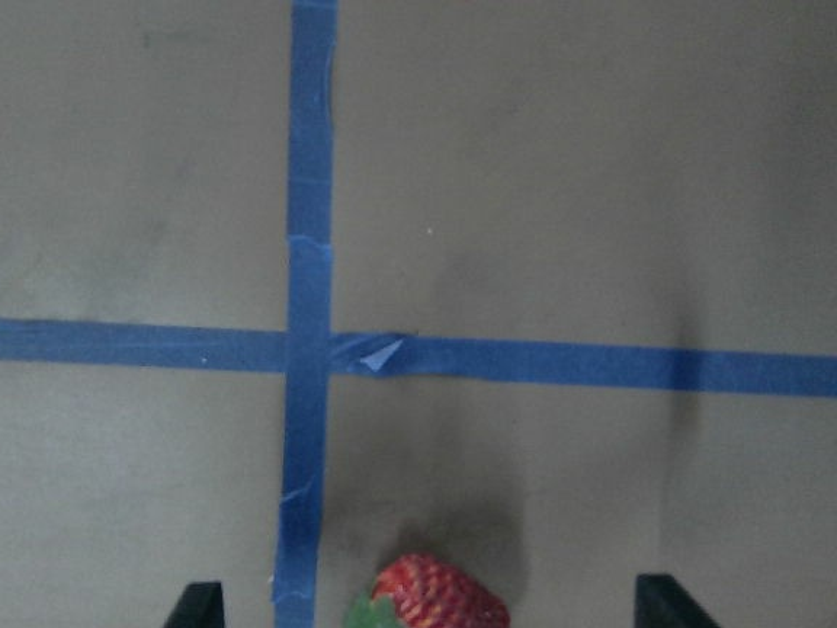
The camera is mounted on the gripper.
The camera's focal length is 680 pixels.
Camera distance of the strawberry @ 427,622 in cm?
Answer: 14.7 cm.
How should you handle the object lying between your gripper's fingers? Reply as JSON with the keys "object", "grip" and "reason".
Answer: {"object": "strawberry", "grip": "close gently around its sides with light force", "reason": "it is soft and bruises easily"}
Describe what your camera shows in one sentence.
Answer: A red strawberry with a green top lies near the bottom edge of a grey-brown surface marked with crossing strips of blue tape, with dark gripper fingertips at the lower corners.
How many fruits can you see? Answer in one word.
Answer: One
